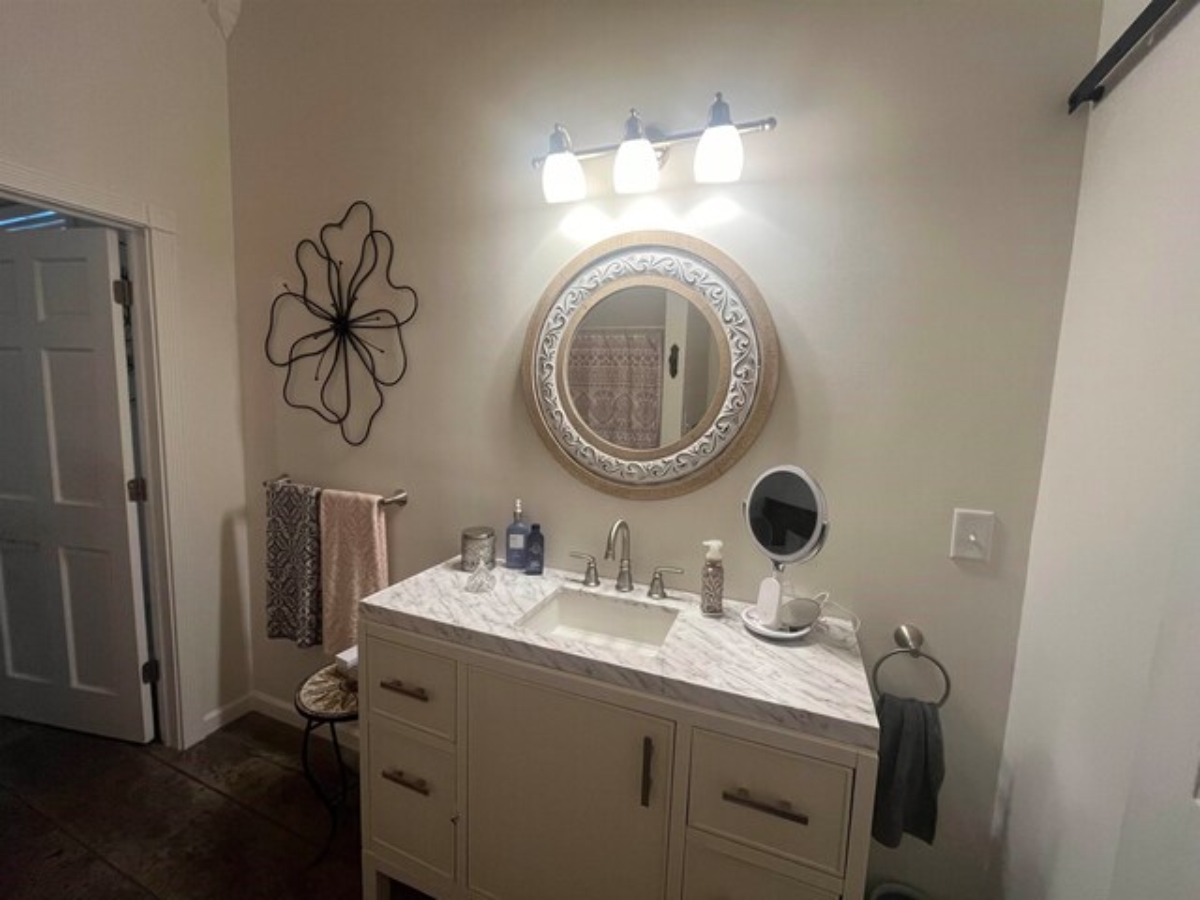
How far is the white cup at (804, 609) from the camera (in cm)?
121.5
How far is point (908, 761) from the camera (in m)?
1.123
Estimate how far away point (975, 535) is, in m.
1.199
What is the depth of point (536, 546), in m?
1.592
